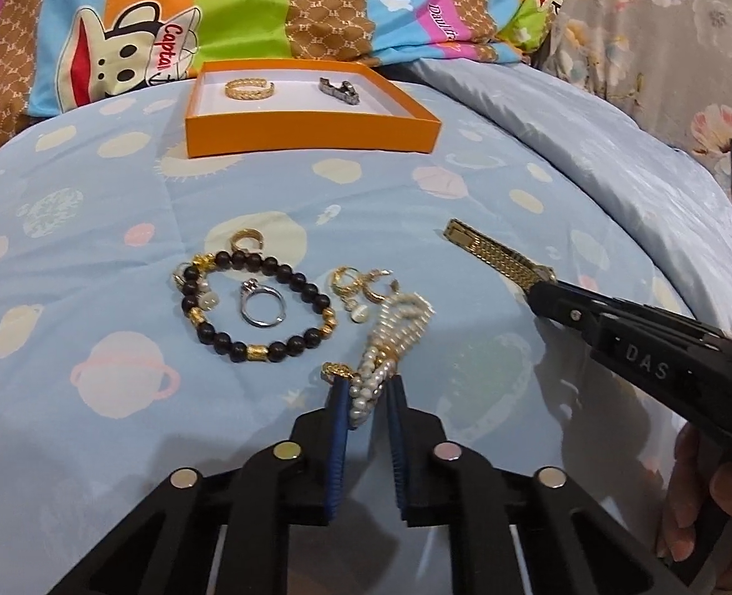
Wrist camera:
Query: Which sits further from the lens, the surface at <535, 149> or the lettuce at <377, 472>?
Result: No lettuce in this image.
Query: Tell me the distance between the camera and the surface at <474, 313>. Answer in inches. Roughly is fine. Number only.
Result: 7
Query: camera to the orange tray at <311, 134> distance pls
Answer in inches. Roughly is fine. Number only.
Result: 9
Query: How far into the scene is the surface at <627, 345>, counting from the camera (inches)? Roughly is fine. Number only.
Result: 4
